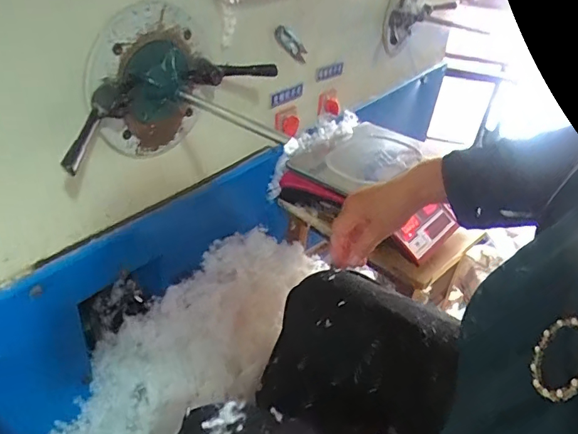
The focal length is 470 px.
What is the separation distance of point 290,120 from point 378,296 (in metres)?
0.442

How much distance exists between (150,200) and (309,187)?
304mm

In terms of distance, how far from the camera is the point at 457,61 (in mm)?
1565

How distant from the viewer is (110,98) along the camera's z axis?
0.553 m

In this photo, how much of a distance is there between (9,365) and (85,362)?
0.391 ft

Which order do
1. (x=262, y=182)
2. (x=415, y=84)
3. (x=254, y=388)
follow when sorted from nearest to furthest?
(x=254, y=388)
(x=262, y=182)
(x=415, y=84)

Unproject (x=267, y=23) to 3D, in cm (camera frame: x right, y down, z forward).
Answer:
(-3.5, -31.1, 75.1)

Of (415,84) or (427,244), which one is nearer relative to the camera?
(427,244)

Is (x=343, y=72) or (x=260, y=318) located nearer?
(x=260, y=318)

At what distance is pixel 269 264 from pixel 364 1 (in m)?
0.616

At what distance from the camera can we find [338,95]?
104.8 centimetres

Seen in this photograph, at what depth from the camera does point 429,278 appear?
82.3cm

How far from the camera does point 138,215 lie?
0.699 meters

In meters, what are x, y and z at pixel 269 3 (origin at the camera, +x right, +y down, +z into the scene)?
(-0.030, -0.339, 0.742)

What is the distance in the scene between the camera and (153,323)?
734 mm

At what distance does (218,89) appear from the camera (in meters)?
0.698

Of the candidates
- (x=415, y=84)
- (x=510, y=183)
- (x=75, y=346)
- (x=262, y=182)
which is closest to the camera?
(x=510, y=183)

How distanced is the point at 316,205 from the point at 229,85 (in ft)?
1.006

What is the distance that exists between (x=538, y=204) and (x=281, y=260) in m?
0.517

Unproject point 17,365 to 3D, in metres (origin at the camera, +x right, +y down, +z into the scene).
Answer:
(-0.360, 0.197, 0.619)

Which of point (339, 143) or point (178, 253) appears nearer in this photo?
point (178, 253)

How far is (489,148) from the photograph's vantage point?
51.6 centimetres

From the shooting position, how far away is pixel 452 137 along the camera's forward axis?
5.897 ft
